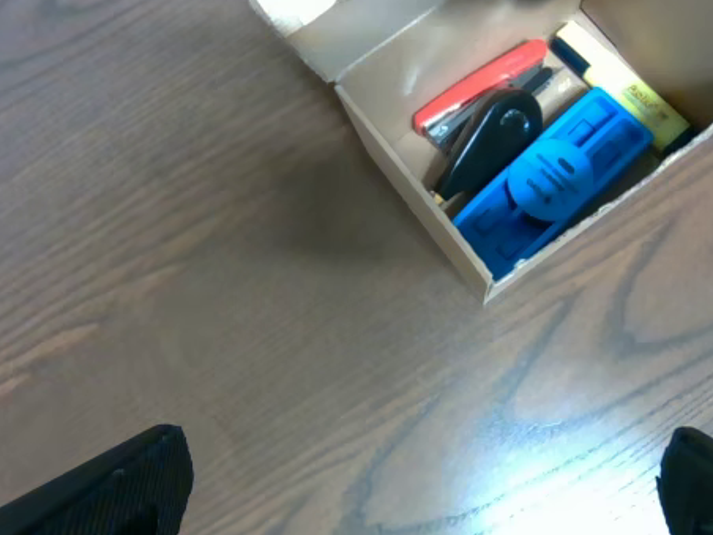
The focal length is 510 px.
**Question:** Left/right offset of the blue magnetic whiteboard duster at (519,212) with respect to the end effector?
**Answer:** right by 6.3 centimetres

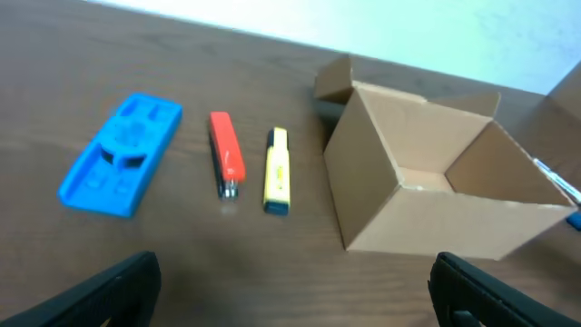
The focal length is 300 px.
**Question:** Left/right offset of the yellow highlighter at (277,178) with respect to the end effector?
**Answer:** left by 1.5 centimetres

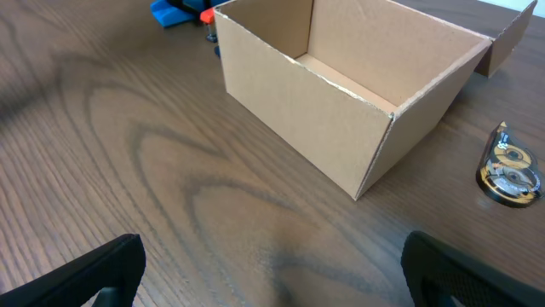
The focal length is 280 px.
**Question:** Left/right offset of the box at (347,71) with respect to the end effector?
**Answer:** right by 8.8 centimetres

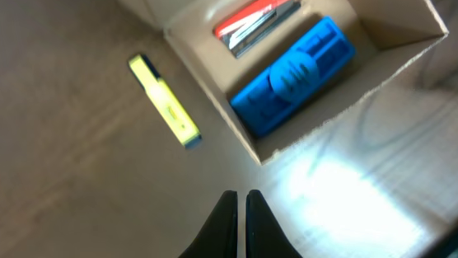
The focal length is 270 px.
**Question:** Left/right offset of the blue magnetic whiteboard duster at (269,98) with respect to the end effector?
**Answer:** right by 3.3 centimetres

